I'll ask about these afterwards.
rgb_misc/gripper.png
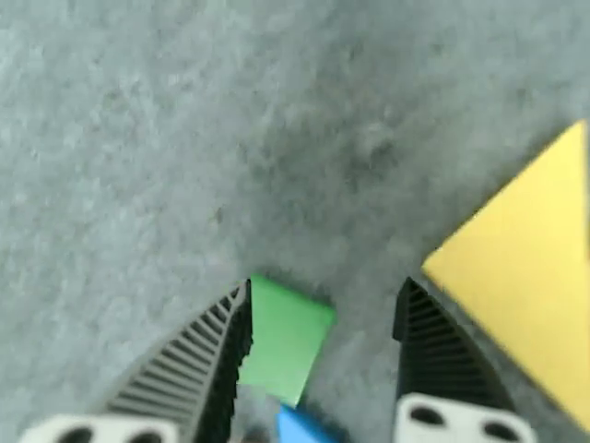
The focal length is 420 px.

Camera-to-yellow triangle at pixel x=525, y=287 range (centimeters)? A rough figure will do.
14 cm

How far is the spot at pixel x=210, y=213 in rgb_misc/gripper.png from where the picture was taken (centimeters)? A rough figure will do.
17 cm

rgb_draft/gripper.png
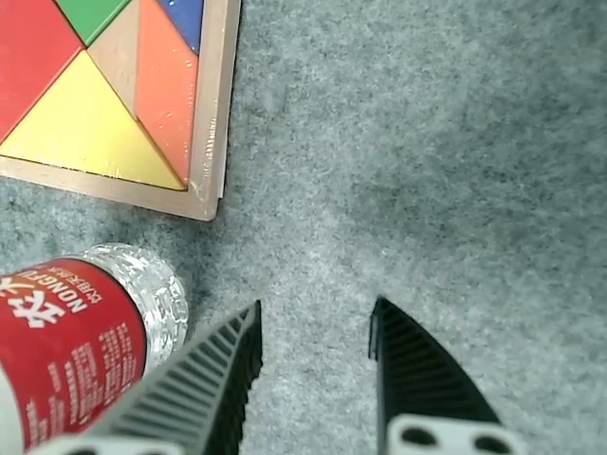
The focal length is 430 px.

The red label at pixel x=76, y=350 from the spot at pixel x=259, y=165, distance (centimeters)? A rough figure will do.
9 cm

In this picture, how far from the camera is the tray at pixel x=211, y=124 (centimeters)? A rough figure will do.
16 cm

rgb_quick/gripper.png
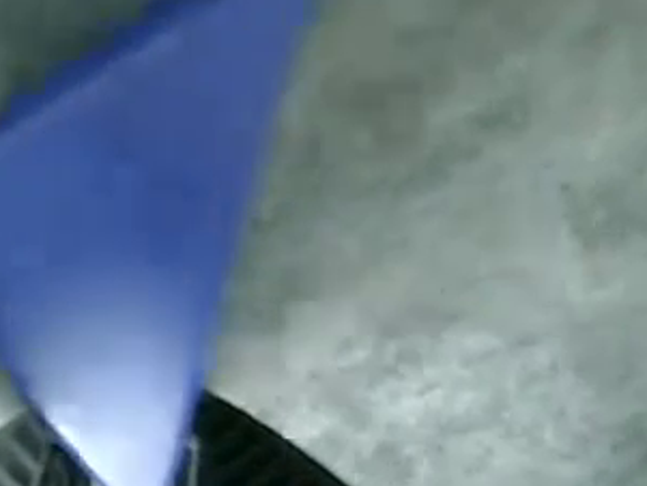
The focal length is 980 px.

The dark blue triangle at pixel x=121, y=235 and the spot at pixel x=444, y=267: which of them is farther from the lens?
The spot at pixel x=444, y=267

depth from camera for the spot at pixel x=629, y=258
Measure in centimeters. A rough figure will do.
14 cm

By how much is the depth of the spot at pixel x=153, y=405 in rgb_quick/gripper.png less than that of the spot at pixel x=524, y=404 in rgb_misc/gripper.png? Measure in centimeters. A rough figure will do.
4 cm

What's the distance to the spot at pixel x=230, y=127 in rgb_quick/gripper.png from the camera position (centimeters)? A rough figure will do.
10 cm

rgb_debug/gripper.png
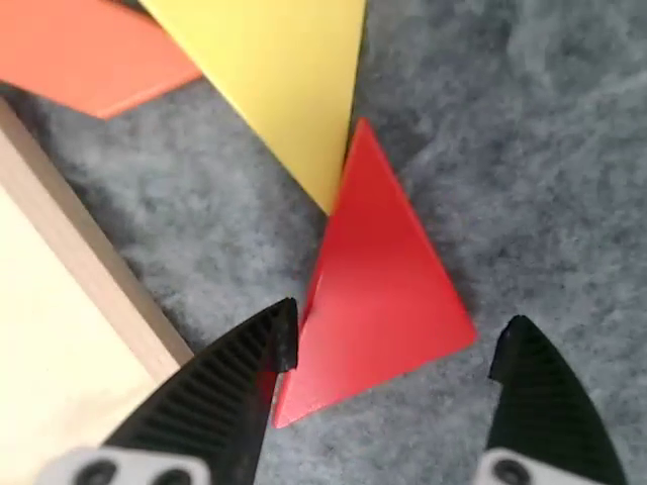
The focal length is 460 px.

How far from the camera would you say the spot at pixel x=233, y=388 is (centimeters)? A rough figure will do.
9 cm

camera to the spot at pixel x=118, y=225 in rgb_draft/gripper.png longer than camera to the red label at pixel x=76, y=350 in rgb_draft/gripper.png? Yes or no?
Yes

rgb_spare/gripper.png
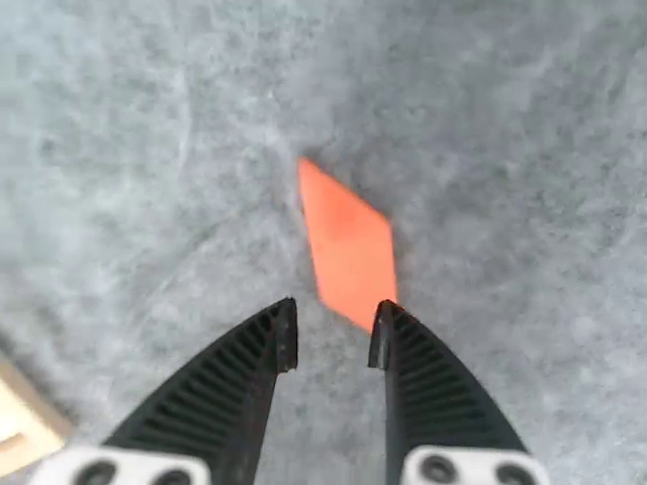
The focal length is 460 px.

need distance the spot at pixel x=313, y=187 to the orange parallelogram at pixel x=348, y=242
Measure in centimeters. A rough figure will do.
2 cm

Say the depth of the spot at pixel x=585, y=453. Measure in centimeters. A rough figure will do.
19 cm

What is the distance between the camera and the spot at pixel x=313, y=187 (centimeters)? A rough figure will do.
15 cm

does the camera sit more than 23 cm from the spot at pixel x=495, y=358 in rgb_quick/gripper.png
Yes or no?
No

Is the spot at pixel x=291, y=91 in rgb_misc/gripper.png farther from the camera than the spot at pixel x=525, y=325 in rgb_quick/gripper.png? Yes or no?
Yes

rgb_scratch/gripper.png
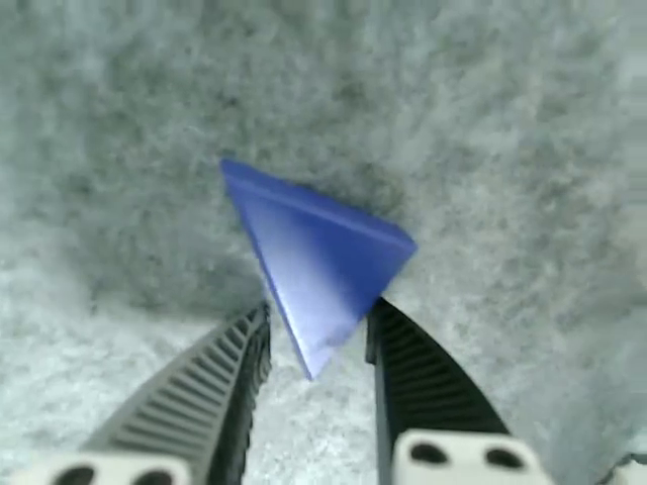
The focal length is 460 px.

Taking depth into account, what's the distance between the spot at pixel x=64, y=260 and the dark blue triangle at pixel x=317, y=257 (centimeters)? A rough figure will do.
6 cm

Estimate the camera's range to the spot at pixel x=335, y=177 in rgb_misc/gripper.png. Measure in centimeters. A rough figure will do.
16 cm

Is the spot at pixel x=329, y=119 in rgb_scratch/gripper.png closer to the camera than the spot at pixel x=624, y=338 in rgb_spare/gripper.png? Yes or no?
Yes

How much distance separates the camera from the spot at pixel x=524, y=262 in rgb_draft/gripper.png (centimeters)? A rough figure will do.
15 cm

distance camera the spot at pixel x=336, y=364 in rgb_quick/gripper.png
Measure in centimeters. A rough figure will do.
14 cm

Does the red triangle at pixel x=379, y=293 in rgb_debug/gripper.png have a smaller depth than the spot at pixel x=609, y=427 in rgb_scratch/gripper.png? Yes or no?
Yes

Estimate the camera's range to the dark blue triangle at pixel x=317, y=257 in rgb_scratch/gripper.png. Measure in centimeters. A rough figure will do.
11 cm

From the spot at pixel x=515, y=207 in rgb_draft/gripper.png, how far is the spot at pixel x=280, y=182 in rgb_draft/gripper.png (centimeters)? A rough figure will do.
8 cm

